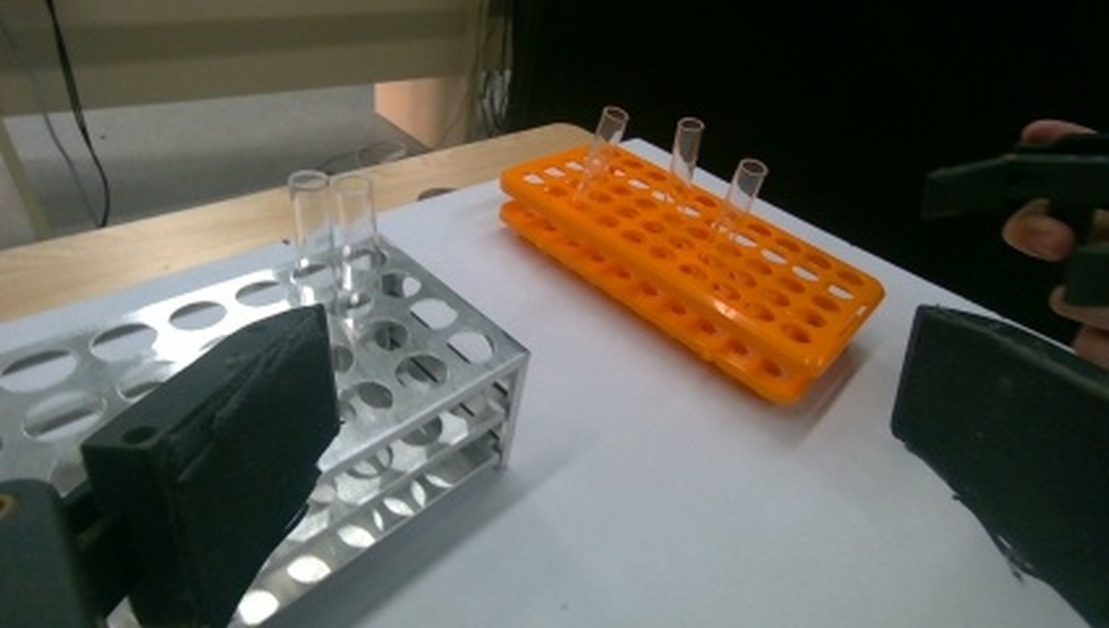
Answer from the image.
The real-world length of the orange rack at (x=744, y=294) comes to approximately 9.5 inches.
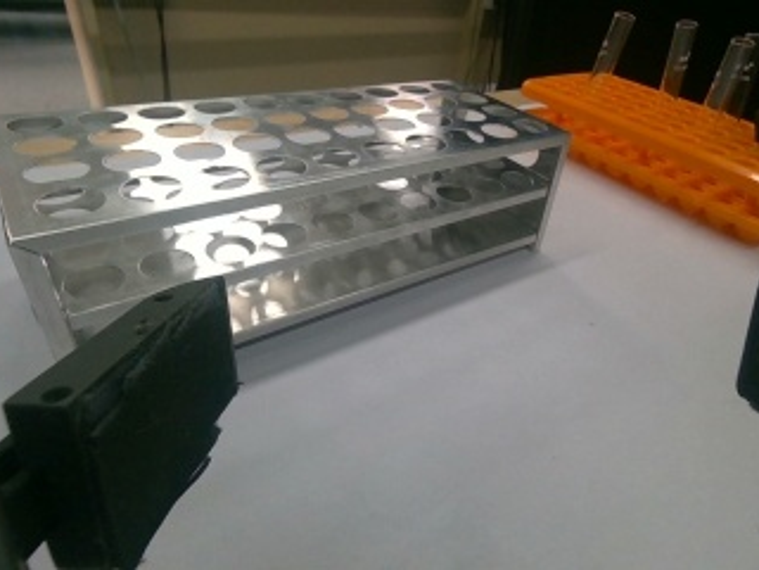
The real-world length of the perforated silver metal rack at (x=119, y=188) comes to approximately 9.4 inches.
